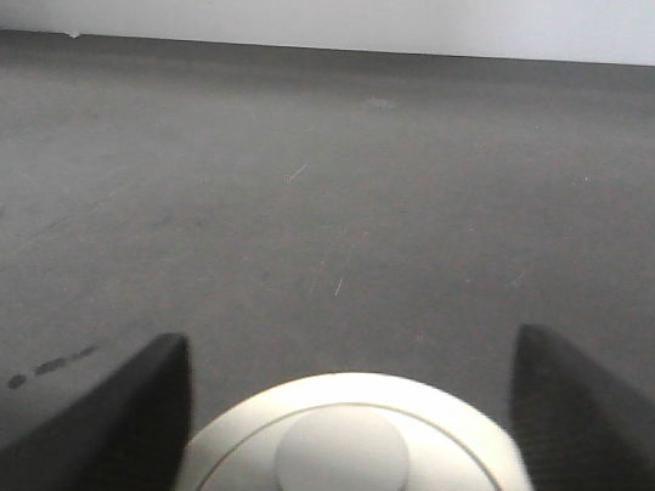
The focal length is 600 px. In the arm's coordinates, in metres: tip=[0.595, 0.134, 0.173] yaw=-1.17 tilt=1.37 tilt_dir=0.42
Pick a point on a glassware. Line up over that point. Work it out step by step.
Glassware: at (344, 463)
Going straight down, the gripper lands at: (351, 386)
Error right in the image ≈ -0.001 m
Error up in the image ≈ -0.026 m
Image right, in the arm's axes = (cos(yaw), sin(yaw)) = (cos(-1.17), sin(-1.17)) = (0.390, -0.921)
Image up, in the arm's axes = (-sin(yaw), cos(yaw)) = (0.921, 0.390)
Move = error right × image right + error up × image up = -0.001 × (0.390, -0.921) + (-0.026) × (0.921, 0.390) = (-0.024, -0.009) m
Goal = tip + move = (0.595, 0.134) + (-0.024, -0.009) = (0.571, 0.125) m
Distance to move = √((-0.024)² + (-0.009)²) = 0.026 m
Already lined up (within 0.02 m)? 0.026 ≥ 0.02, so no
